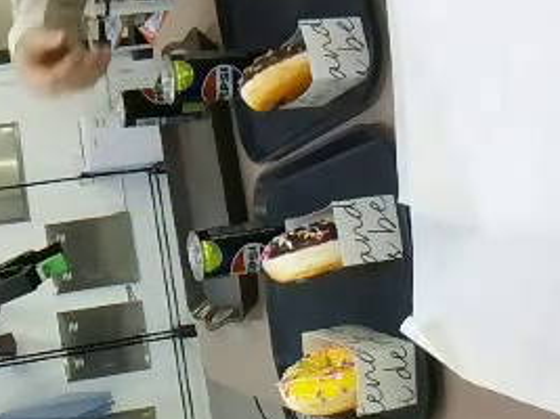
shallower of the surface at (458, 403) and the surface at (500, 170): surface at (500, 170)
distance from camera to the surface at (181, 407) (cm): 371.1
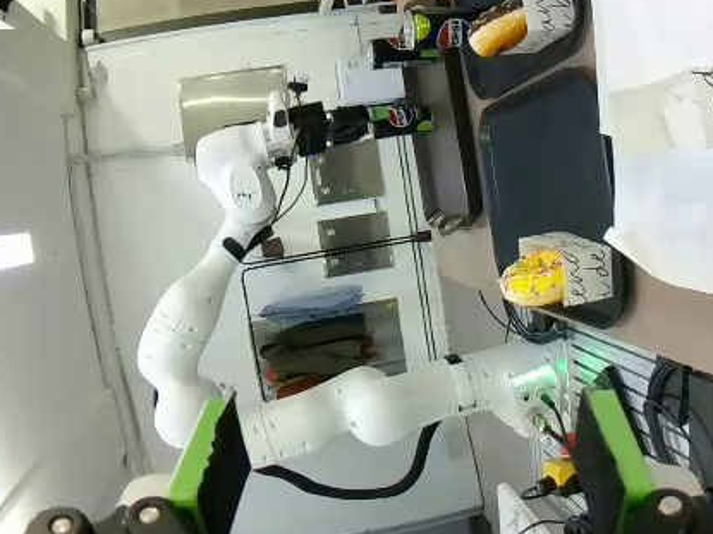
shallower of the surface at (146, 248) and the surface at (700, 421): surface at (700, 421)
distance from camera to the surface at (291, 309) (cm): 381.2
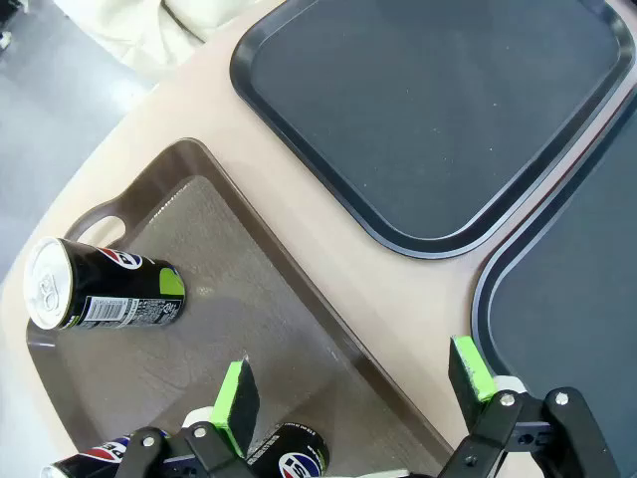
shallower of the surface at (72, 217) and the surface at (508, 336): surface at (508, 336)
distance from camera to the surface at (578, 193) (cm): 21.7
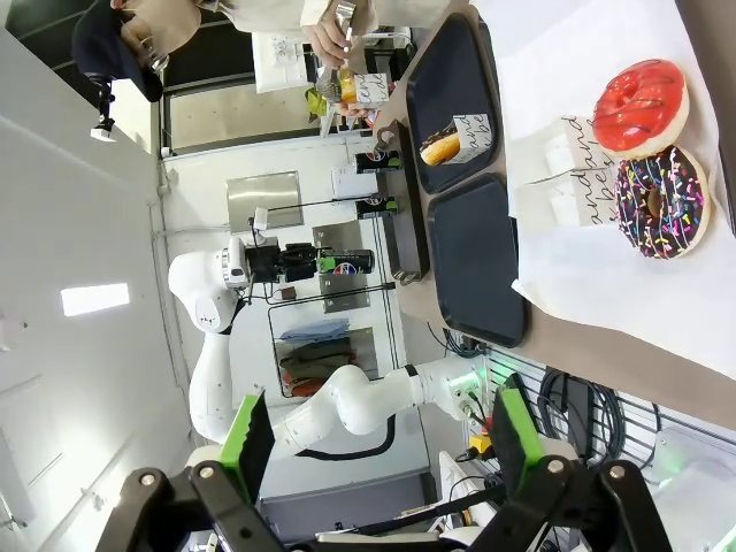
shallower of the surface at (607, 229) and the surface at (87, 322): surface at (607, 229)
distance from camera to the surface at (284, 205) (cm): 355.2
